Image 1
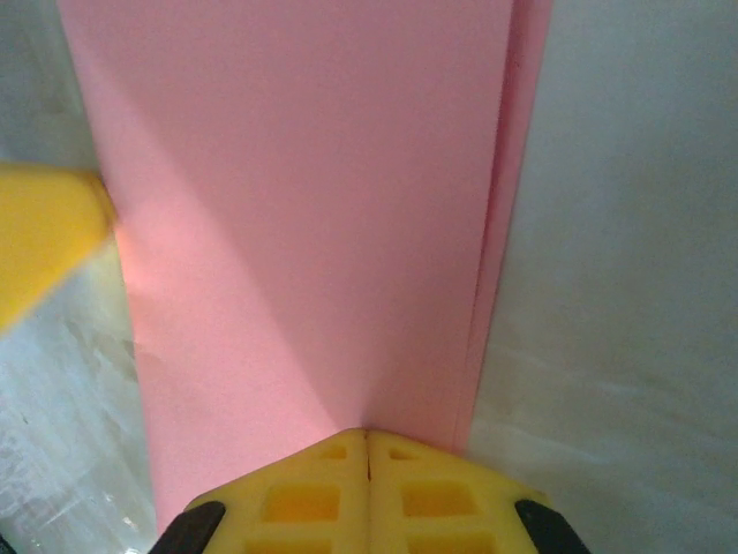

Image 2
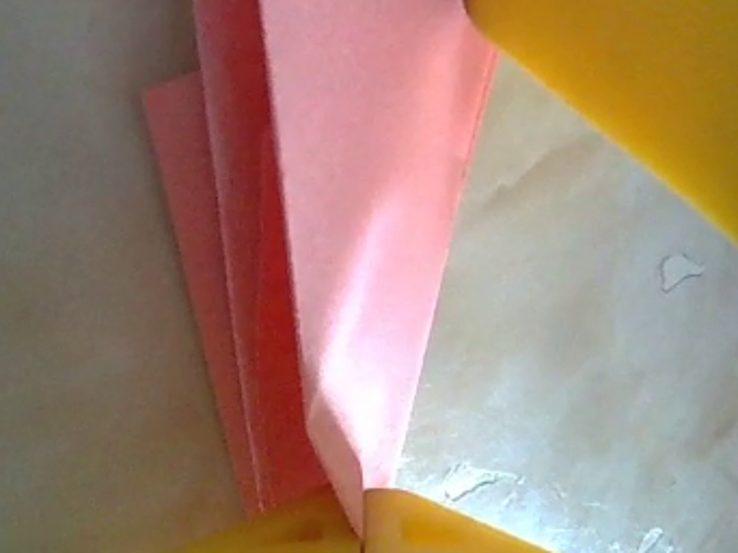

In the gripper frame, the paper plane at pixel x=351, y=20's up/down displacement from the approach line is six centimetres up.
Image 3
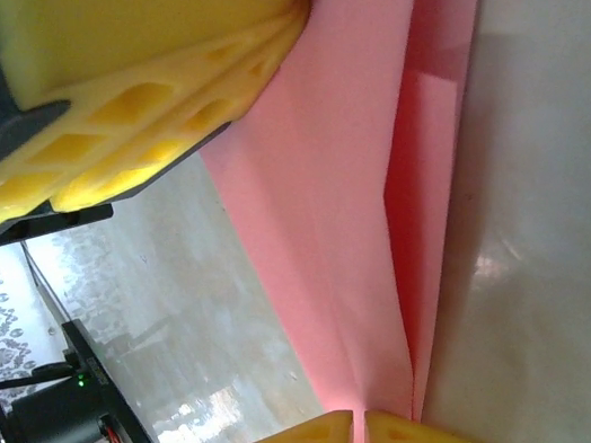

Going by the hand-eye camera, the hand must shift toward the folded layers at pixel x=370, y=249 up.
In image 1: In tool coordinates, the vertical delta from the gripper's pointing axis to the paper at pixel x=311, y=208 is five centimetres up.
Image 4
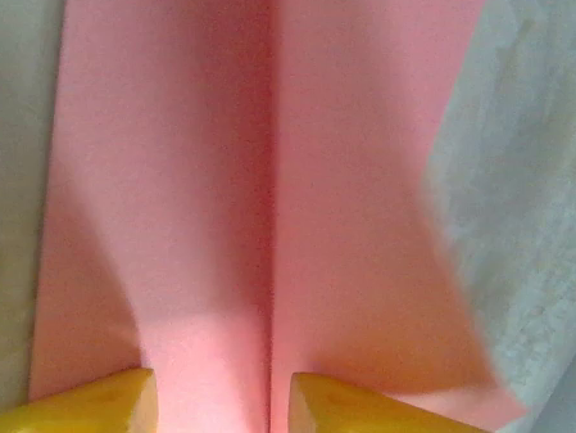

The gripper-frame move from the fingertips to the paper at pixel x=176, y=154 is one centimetre left, four centimetres up and one centimetre forward.
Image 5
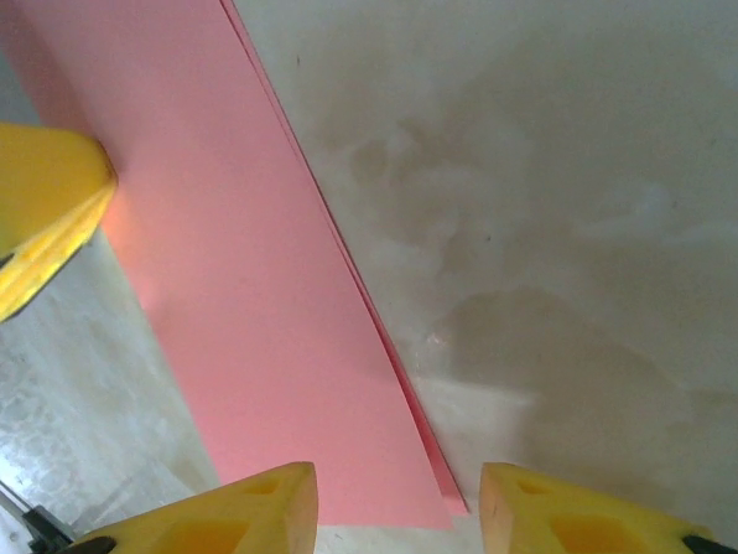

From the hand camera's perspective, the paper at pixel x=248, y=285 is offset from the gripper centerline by two centimetres up.
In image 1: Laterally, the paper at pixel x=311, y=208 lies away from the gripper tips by one centimetre left.
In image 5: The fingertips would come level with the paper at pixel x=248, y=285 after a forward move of five centimetres.
